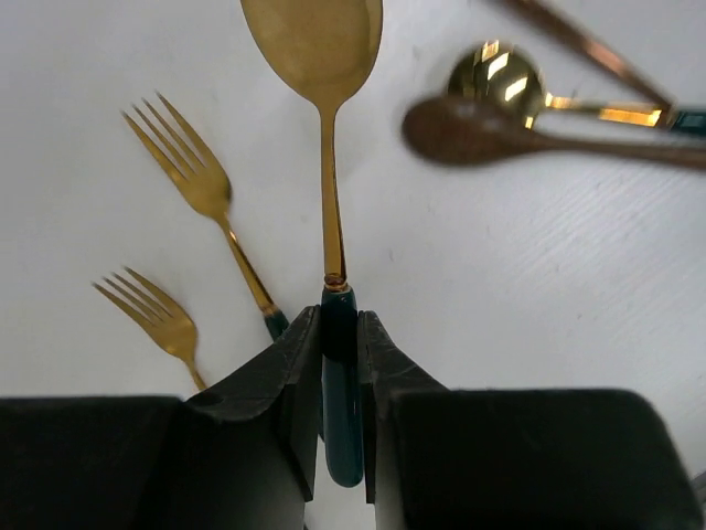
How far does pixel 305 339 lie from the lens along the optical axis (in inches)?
4.33

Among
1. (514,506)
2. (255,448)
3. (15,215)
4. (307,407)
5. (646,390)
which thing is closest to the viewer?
(514,506)

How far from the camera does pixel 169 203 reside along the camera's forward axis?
0.21m

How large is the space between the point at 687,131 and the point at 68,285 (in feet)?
1.01

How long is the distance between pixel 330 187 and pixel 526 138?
11.4 cm

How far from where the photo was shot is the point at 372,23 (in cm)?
10.6

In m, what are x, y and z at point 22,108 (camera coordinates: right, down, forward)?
(-0.153, -0.074, 0.196)

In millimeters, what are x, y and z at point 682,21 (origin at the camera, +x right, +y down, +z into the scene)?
(140, -107, 184)

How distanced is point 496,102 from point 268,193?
0.364ft

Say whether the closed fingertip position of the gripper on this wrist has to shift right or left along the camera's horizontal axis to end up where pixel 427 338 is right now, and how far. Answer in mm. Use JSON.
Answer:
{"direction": "right", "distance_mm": 43}

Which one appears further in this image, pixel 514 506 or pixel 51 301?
pixel 51 301

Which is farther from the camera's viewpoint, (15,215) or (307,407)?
(15,215)

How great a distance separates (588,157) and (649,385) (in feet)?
0.42

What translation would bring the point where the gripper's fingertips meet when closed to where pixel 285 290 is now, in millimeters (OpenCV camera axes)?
(-30, -6, 68)

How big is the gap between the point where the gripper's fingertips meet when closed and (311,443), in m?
0.05

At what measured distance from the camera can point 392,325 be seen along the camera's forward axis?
8.72 inches

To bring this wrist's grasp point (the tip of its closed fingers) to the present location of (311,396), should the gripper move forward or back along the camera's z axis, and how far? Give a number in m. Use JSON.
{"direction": "back", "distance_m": 0.043}

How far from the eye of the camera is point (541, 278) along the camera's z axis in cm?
21.5

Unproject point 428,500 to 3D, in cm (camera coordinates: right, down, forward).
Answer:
(0.5, 1.6, 3.0)

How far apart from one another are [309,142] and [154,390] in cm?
15.5

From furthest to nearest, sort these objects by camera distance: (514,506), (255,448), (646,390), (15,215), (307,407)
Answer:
1. (646,390)
2. (15,215)
3. (307,407)
4. (255,448)
5. (514,506)

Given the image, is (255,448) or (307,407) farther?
(307,407)

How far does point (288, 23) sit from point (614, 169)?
0.550 feet

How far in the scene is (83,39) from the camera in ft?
0.62

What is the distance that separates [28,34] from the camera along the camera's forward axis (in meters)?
0.19

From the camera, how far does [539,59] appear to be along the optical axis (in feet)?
0.62

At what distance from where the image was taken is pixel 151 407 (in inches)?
1.33
